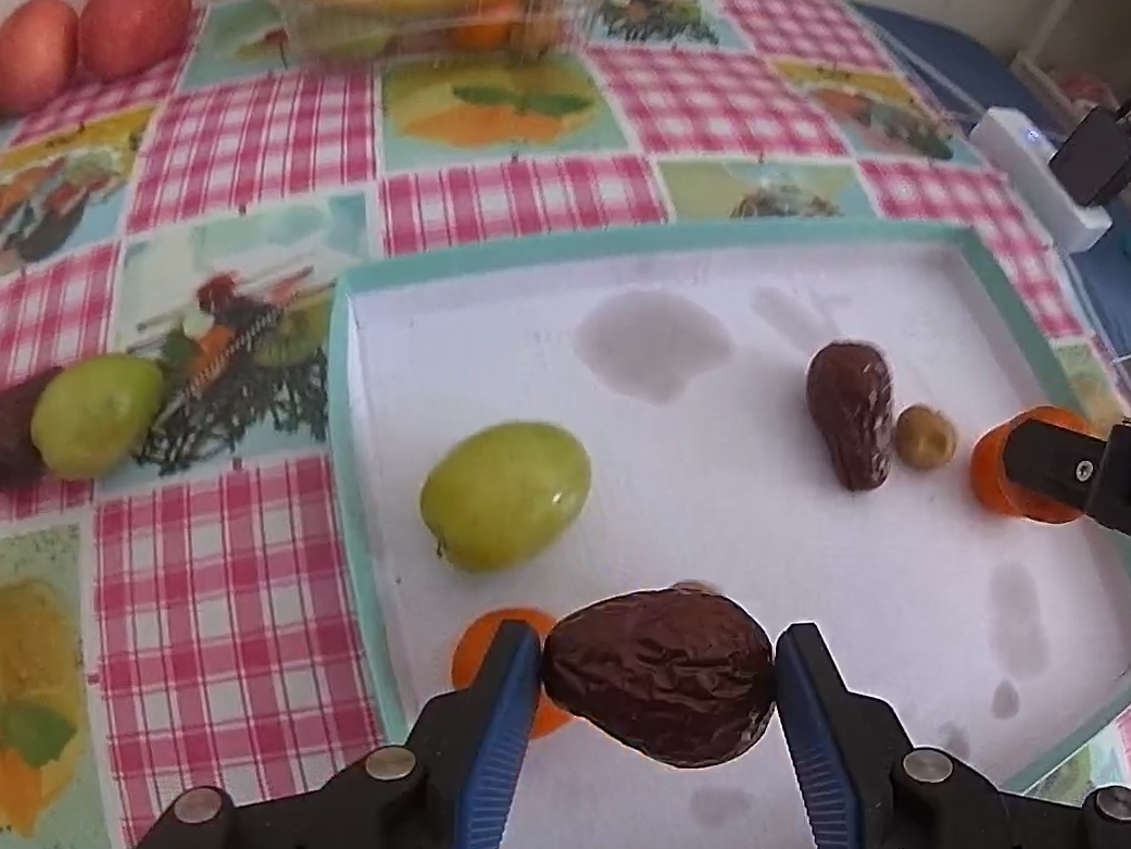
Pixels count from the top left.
### What's the distance to the green fruit at pixel column 515, row 483 from the camera position?
About 0.166m

### How wide is the green fruit at pixel column 515, row 483, so I know how far to open the claw?
About 0.047m

